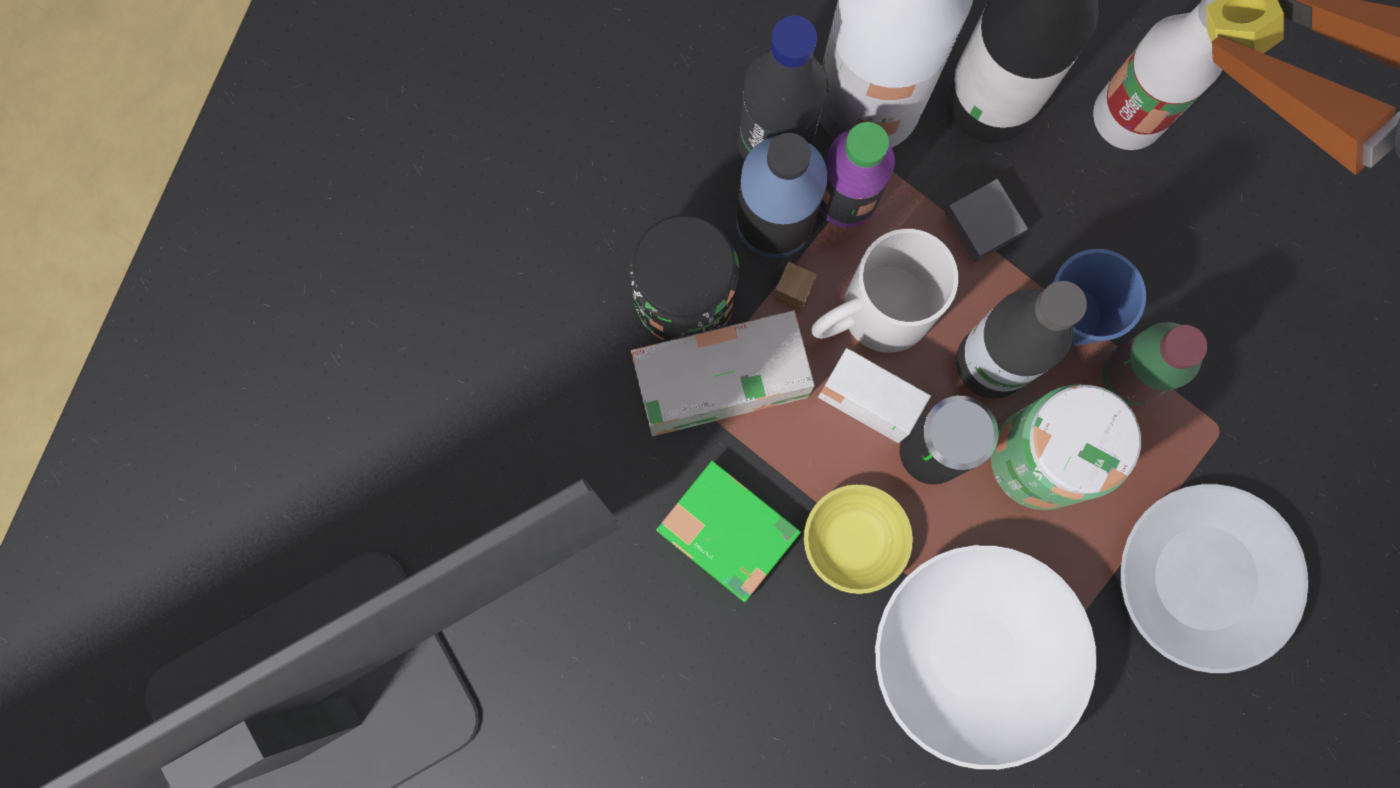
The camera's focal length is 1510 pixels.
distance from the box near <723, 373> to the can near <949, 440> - 7.1 in
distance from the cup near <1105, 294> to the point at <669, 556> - 15.8 in
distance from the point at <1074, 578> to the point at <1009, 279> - 9.6 in
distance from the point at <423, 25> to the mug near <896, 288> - 17.6 in
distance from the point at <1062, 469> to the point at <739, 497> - 9.9 in
